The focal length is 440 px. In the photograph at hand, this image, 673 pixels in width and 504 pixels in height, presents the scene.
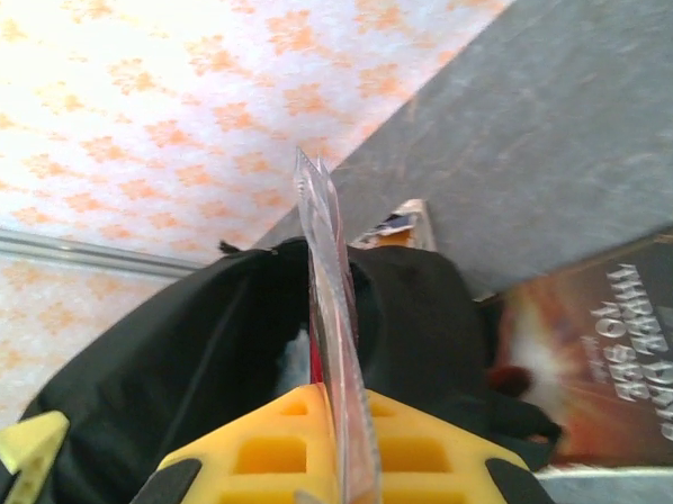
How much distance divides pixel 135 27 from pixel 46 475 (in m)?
0.399

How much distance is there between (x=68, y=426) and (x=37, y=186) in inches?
18.87

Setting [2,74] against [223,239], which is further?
[223,239]

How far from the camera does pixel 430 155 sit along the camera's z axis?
48.6 centimetres

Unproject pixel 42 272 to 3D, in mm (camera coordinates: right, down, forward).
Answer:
(-509, 36, 759)

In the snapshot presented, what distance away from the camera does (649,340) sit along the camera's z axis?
279 mm

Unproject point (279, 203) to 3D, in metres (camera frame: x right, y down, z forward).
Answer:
(-0.096, -0.083, 0.743)

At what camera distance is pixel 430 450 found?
71 mm

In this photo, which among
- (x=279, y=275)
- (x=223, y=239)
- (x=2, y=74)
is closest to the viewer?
(x=279, y=275)

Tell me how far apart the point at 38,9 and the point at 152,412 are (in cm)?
38.7

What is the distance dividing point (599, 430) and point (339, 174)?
44.5cm

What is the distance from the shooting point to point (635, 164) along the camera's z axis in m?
0.313

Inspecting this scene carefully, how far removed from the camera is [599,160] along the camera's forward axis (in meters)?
0.335

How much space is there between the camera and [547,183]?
36.7 cm

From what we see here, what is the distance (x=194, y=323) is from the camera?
0.352 metres

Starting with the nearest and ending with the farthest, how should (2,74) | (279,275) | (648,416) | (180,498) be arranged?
(180,498) → (648,416) → (279,275) → (2,74)

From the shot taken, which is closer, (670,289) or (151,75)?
(670,289)

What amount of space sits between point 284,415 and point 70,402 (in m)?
0.294

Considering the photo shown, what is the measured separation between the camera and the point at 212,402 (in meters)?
0.357

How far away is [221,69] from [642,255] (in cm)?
44.4

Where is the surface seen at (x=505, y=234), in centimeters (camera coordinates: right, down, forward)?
(15.2, -1.6, 39.1)

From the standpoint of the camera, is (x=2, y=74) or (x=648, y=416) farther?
(x=2, y=74)

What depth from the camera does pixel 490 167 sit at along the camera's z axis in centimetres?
41.8
